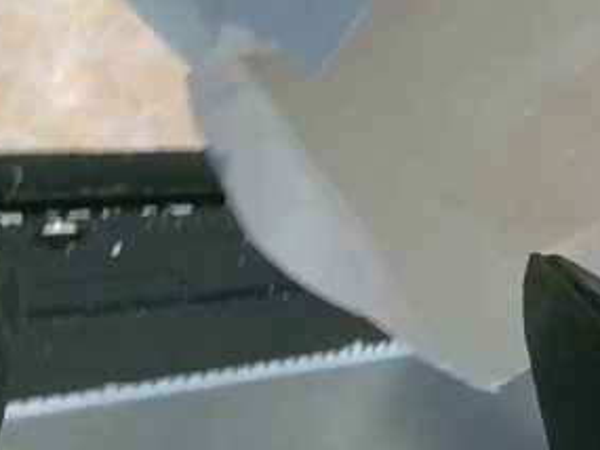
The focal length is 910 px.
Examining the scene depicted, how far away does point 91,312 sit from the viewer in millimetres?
490

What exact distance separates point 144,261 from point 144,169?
56mm

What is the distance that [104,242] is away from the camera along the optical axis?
47.4 centimetres

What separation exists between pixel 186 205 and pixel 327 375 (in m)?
0.188

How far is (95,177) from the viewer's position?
454 millimetres

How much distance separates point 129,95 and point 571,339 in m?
0.342

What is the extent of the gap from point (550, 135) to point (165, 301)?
0.317m

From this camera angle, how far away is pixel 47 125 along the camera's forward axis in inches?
16.61

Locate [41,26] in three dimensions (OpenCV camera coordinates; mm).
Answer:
(-115, -88, 394)

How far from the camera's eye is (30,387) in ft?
1.619

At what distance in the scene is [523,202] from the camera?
23.3 centimetres

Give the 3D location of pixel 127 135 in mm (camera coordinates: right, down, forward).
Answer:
(-86, -45, 447)

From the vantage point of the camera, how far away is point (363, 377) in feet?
2.109

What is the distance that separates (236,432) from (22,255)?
0.216 m

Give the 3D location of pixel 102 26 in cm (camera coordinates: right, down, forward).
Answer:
(-9.1, -9.1, 40.8)

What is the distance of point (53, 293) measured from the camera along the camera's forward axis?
0.472m

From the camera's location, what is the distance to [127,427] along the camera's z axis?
0.551m

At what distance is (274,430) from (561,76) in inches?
16.89
